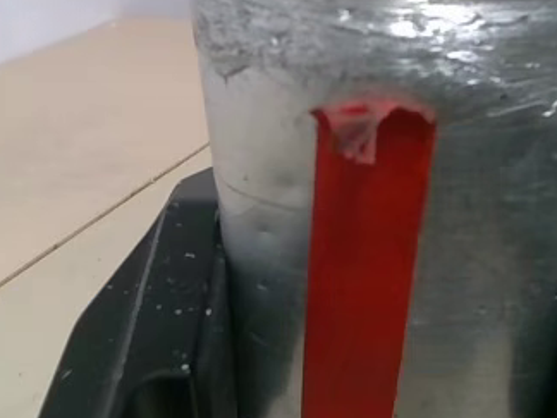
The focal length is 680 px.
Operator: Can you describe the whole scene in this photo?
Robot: A scuffed, silvery cylindrical object fills much of the view, with a red strip running down its side. A black part with pale specks sits beside it on the left. Behind them is a pale beige surface crossed by a thin dark line.
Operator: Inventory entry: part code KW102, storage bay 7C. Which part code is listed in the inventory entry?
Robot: KW102
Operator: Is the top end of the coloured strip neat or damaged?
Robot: Damaged and peeling
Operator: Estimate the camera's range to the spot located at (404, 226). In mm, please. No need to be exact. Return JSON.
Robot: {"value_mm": 58}
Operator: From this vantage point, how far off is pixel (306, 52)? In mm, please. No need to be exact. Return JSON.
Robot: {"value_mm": 55}
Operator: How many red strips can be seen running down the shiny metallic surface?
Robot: There is one red strip.
